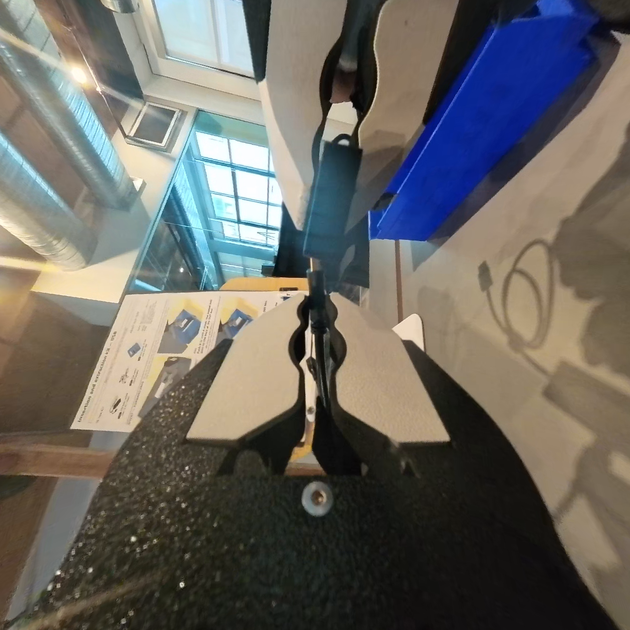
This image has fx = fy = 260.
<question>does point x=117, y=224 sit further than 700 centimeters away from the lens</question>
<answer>Nope</answer>
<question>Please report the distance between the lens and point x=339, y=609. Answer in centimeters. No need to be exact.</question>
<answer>4 centimeters</answer>
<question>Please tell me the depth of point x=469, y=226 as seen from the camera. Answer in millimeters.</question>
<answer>364 millimeters</answer>
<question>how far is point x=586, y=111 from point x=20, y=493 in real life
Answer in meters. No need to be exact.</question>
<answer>4.60 meters</answer>
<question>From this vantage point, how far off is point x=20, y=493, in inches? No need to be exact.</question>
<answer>107 inches</answer>
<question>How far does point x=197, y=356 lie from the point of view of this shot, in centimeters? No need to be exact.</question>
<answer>51 centimeters</answer>
